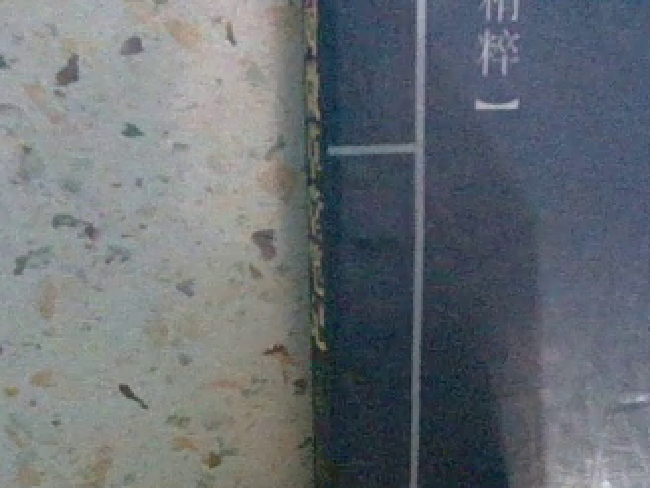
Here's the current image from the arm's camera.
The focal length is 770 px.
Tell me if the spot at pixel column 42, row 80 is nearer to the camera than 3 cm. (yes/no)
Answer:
No.
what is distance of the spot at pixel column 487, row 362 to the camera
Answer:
Approx. 8.3 cm.
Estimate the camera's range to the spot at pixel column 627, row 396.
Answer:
Approx. 8.7 cm.
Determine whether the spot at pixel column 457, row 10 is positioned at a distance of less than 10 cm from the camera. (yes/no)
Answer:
Yes.
